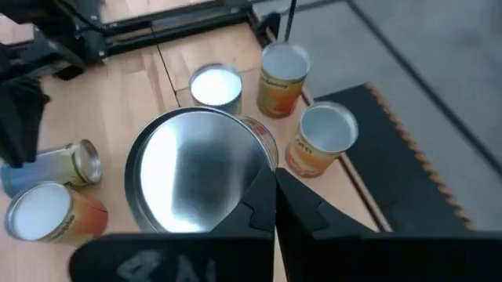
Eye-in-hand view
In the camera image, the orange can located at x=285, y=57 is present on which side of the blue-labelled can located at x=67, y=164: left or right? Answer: Right.
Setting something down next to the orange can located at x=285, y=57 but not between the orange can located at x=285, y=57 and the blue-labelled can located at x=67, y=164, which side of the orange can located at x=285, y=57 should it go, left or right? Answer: Right.
